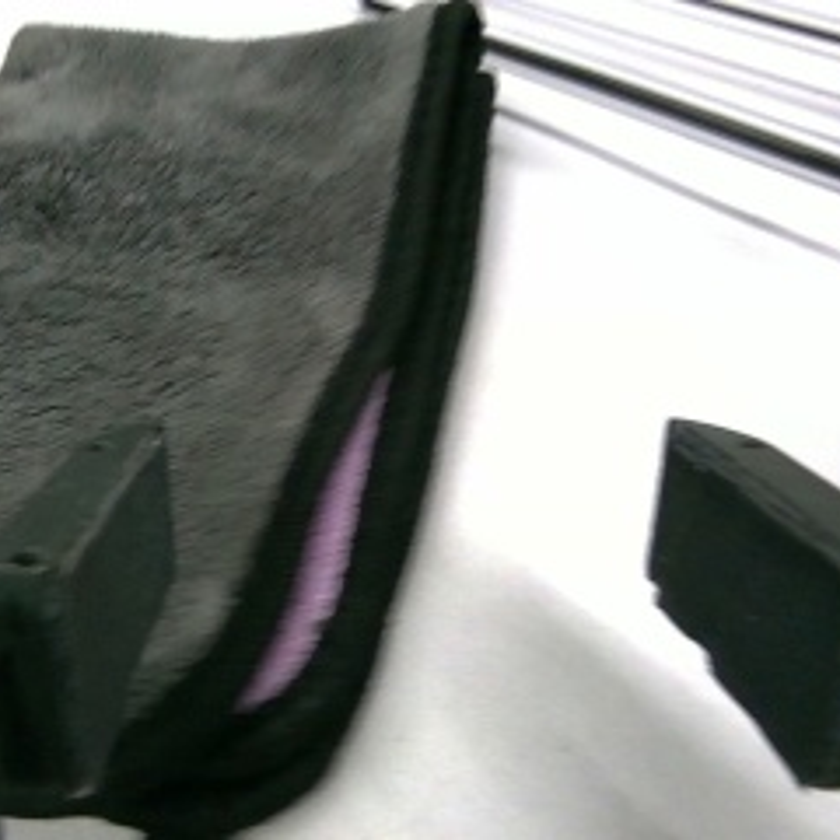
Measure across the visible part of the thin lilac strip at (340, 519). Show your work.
Physical size ≈ 5.9 cm
Edge pixels: (270, 698), (387, 402)
Apparent size = √((387 − 270)² + (698 − 402)²) = 318 px
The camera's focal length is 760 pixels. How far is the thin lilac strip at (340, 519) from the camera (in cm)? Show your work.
Distance = focal length × physical size / apparent size = 760 × 5.9 / 318 = 14.1 cm
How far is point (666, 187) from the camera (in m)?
0.196
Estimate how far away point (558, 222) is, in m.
0.194
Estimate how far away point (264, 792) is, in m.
0.120
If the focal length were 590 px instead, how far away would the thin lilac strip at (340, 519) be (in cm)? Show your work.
Distance = focal length × physical size / apparent size = 590 × 5.9 / 318 = 10.9 cm
